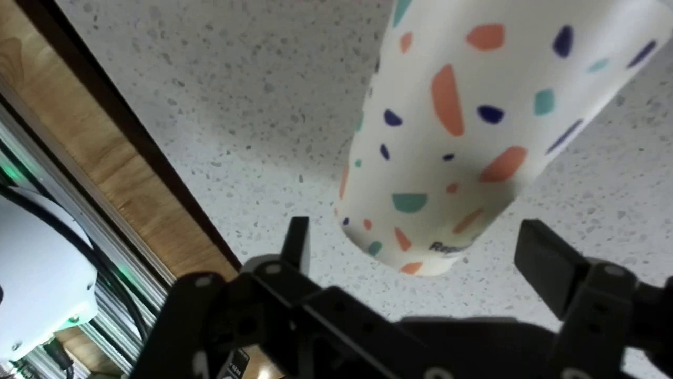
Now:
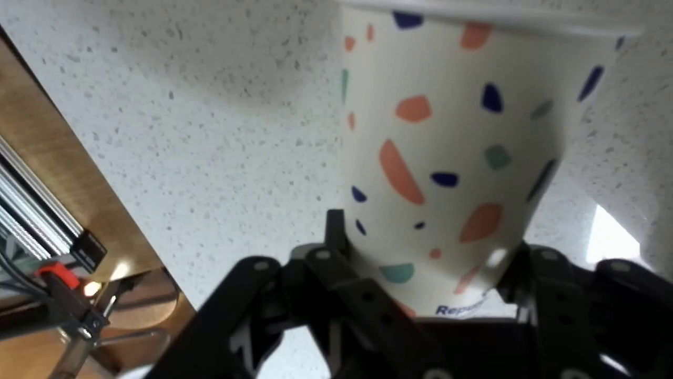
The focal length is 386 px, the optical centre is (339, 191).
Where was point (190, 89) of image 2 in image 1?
[318, 169]
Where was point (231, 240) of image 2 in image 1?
hidden
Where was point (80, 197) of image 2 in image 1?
hidden
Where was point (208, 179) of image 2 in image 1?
[345, 258]
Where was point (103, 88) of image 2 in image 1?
[241, 186]
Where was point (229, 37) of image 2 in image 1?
[348, 110]
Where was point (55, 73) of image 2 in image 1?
[203, 182]
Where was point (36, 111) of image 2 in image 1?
[183, 230]
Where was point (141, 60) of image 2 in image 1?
[271, 152]
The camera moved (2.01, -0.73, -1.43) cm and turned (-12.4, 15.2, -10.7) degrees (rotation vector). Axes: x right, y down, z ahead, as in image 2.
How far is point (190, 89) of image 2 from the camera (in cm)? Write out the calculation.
Same point in image 1: (318, 169)
Lens distortion: small
Without the rotation = (318, 169) rotated by (12.4, -15.2, 10.7) degrees = (222, 65)
Parallax in x = 222 - 190 = 32 px
Pixels from centre = 222 - 339 = -117 px
Depth = (focal length * move right - pixels from centre * move ahead) / parallax = (386 * 2.01 - (-117) * (-1.43)) / 32 = (775.86 - 167.31) / 32 = 608.55 / 32 = 19.0 cm
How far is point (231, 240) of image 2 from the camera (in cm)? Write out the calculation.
Same point in image 1: hidden, so can't triangulate
Estimated depth: about 25.7 cm
